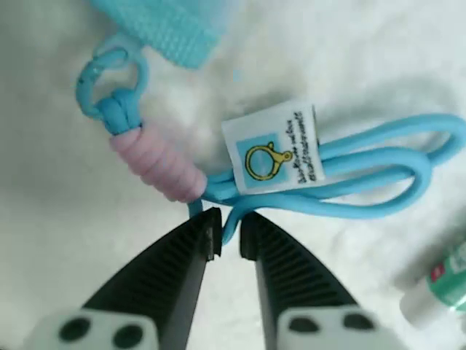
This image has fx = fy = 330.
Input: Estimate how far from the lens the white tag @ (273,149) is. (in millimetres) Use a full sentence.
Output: The camera is separated from the white tag @ (273,149) by 140 millimetres.
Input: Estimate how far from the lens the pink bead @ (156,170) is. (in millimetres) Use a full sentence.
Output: The camera is separated from the pink bead @ (156,170) by 138 millimetres.
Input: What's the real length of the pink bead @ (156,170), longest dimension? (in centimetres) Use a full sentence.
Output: The true length of the pink bead @ (156,170), not its pixel size, is 4.2 centimetres.
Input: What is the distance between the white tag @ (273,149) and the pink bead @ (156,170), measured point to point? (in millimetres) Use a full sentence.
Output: The real-world distance between the white tag @ (273,149) and the pink bead @ (156,170) is approximately 50 millimetres.
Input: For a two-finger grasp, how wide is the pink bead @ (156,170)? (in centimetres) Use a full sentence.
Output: The pink bead @ (156,170) is roughly 2.0 centimetres across.
